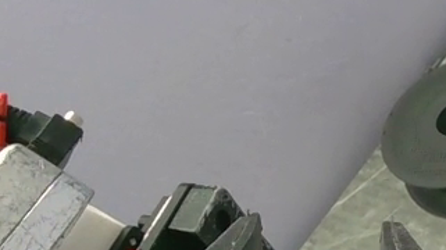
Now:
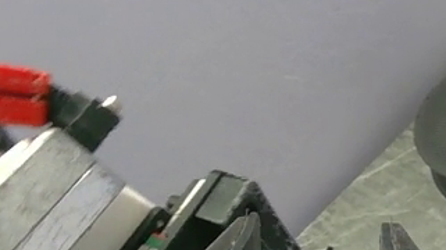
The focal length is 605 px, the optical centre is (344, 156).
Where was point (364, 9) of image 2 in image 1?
[315, 36]
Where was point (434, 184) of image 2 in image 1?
[409, 197]
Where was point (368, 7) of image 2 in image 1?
[319, 34]
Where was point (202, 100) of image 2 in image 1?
[164, 147]
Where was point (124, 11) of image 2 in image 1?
[72, 68]
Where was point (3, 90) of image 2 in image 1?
moved
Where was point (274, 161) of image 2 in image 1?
[247, 199]
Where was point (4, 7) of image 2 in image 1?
out of view
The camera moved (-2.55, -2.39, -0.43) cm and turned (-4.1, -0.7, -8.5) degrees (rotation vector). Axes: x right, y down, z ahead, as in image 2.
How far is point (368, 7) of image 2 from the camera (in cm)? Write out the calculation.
In image 1: (319, 34)
Lens distortion: small
Without the rotation = (319, 34) rotated by (4.1, 0.7, 8.5) degrees = (348, -13)
Parallax in x = 348 - 368 = -20 px
Pixels from centre = 348 - 344 = 4 px
Depth = (focal length * move right - pixels from centre * move ahead) / parallax = (605 * (-2.55) - 4 * (-0.43)) / (-20) = (-1542.75 - (-1.72)) / (-20) = -1541.03 / (-20) = 77.1 cm
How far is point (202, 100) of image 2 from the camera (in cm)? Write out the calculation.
In image 1: (164, 147)
Lens distortion: small
Without the rotation = (164, 147) rotated by (4.1, 0.7, 8.5) degrees = (178, 78)
Parallax in x = 178 - 202 = -24 px
Pixels from centre = 178 - 344 = -166 px
Depth = (focal length * move right - pixels from centre * move ahead) / parallax = (605 * (-2.55) - (-166) * (-0.43)) / (-24) = (-1542.75 - 71.38) / (-24) = -1614.13 / (-24) = 67.3 cm
